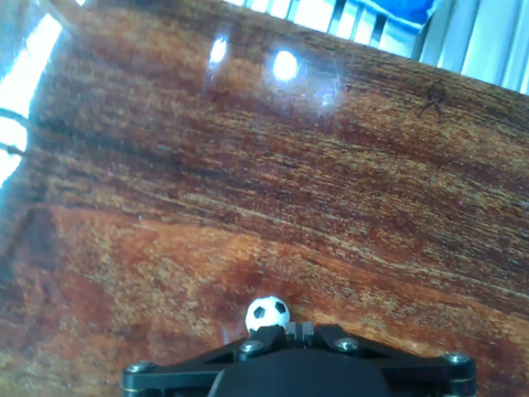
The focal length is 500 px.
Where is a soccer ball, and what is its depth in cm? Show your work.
Pixel: (267, 312)
Opposite edges: (246, 317), (287, 308)
Size in pixels = sqrt((287 - 246)**2 + (317 - 308)**2) = 42 px
True size ~ 3.3 cm
Depth = focal length * true size / size in pixels = 500 * 3.3 / 42 = 39.3 cm
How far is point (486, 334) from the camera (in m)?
0.44
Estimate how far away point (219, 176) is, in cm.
42.4
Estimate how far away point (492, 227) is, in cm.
44.1
